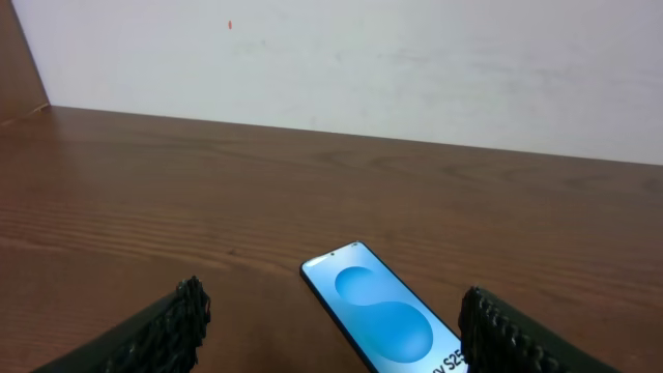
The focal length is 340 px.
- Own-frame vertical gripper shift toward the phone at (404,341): down
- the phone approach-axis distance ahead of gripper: 11 centimeters
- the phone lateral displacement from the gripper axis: right: 6 centimeters
